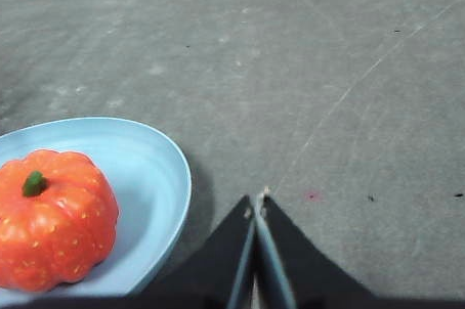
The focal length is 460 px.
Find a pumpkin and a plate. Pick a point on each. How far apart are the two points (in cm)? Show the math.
Pumpkin: pixel (38, 219), depth ≈ 23.3 cm
Plate: pixel (151, 171), depth ≈ 32.9 cm
Offset across the image ≈ 3.7 cm
Depth offset = 32.9 - 23.3 = 9.6 cm
Distance = √(offset across the image² + depth offset²) = √(3.7² + 9.6²) = 10.3 cm
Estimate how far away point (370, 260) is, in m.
0.255
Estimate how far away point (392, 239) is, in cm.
26.5
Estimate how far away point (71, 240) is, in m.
0.238
